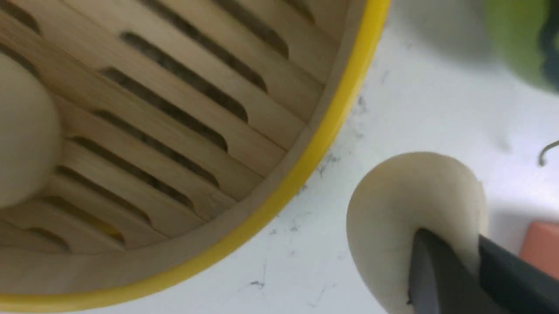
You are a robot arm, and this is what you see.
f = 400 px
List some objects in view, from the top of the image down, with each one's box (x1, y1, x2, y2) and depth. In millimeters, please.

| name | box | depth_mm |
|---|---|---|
| bamboo steamer basket | [0, 0, 388, 312] | 148 |
| green object | [486, 0, 559, 92] | 123 |
| red block | [520, 222, 559, 280] | 184 |

